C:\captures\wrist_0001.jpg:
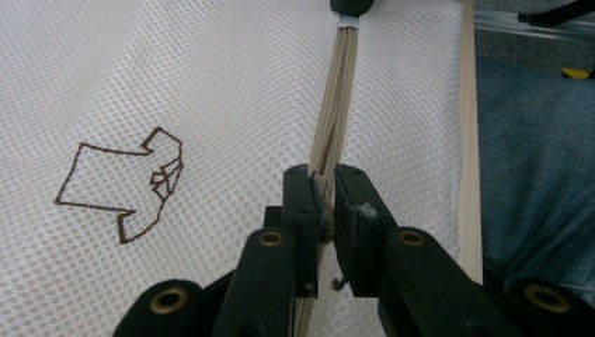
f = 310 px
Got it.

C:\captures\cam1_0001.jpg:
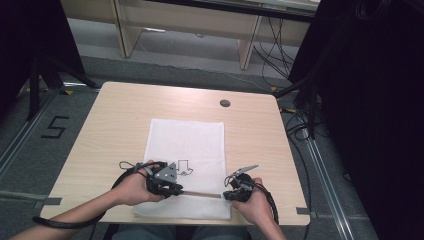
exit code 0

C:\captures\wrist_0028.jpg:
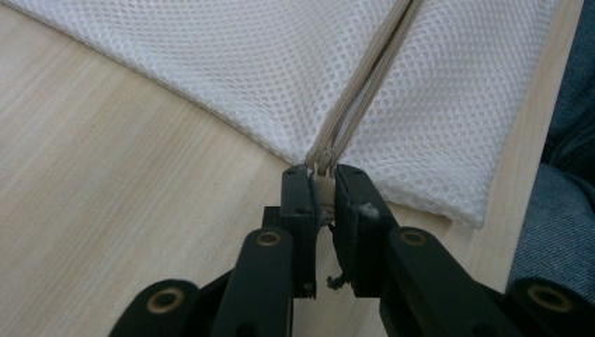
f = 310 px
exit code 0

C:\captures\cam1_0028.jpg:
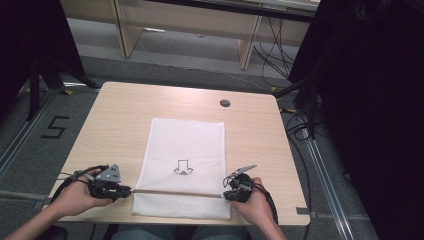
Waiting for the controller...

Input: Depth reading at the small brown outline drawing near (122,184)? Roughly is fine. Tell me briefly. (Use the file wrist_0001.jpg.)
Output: The depth is 0.16 m.
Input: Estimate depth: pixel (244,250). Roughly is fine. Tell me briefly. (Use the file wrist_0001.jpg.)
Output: 0.07 m from the camera.
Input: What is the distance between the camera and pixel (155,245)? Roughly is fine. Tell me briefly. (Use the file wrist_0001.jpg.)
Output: I'd say 0.15 m.
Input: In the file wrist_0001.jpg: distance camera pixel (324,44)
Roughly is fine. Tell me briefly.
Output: It's 0.19 m away.
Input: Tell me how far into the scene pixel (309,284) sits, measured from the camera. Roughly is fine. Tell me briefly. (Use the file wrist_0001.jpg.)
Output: I'd estimate 0.08 m.
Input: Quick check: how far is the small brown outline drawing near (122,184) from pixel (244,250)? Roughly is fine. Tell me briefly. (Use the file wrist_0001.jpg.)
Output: Around 0.12 m, point to point.
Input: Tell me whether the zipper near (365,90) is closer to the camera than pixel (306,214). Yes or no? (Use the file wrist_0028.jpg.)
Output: No.
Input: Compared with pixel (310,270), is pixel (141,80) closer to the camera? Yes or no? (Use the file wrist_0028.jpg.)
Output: No.
